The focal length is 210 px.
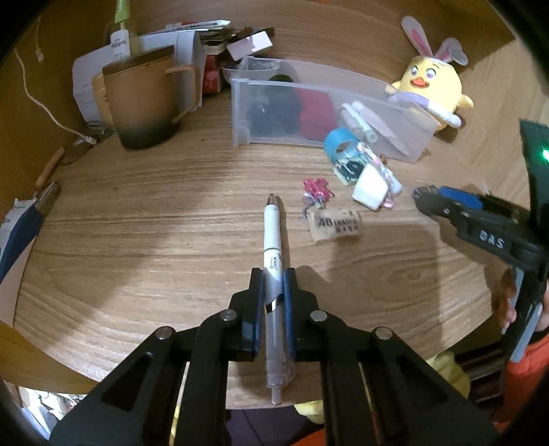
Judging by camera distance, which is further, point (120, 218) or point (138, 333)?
point (120, 218)

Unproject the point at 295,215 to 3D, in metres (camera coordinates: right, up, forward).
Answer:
(0.016, 0.008, 0.164)

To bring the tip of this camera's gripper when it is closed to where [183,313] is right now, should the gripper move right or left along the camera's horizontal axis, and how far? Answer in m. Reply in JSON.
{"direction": "left", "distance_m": 0.055}

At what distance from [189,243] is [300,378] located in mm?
114

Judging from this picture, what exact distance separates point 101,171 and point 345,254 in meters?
0.267

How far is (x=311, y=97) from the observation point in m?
0.167

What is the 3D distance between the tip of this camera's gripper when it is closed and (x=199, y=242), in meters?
0.059

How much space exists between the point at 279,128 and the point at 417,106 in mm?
215

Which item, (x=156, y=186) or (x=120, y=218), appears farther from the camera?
(x=156, y=186)

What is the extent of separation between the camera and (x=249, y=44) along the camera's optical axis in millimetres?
241

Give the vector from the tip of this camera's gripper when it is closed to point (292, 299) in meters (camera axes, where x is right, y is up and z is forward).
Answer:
(0.008, 0.003, -0.043)

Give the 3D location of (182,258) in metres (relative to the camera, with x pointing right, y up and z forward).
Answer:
(-0.063, -0.023, 0.133)

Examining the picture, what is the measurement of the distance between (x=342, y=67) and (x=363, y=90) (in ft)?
0.374

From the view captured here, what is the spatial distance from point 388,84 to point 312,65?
0.464ft

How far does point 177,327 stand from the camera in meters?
0.106

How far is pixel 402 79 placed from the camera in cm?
31.5

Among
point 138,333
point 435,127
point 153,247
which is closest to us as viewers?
point 138,333

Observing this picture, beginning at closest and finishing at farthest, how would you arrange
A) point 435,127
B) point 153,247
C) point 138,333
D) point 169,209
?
point 138,333 < point 153,247 < point 169,209 < point 435,127

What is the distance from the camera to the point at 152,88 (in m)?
0.152

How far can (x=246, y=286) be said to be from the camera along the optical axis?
12.7 cm

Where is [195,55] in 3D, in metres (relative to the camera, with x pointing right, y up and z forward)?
(-0.105, 0.224, 0.197)

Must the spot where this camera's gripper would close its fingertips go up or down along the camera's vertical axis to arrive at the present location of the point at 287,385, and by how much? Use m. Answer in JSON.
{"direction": "down", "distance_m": 0.053}

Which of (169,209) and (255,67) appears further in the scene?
(255,67)

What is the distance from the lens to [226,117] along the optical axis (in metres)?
0.253

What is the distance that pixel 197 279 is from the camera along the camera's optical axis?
0.415 ft

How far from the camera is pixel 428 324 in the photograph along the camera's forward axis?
11.5 cm

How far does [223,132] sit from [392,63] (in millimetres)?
415
